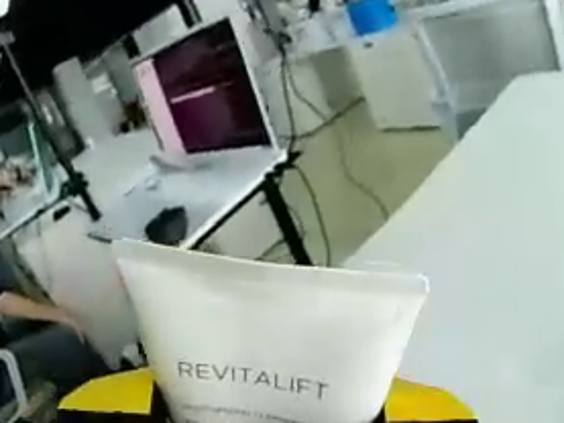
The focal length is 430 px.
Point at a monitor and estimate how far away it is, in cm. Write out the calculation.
Location: (202, 98)
Opposite edges: (179, 39), (220, 150)
Span in the image = √((220 − 179)² + (150 − 39)²) = 118 px
Physical span ≈ 20.8 cm
Distance from the camera = focal length × physical span / span in the image = 430 × 20.8 / 118 = 75.8 cm
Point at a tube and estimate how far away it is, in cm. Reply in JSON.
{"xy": [273, 360], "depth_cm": 7.6}
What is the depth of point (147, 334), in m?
0.082
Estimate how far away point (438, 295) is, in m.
0.438
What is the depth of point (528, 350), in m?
0.314
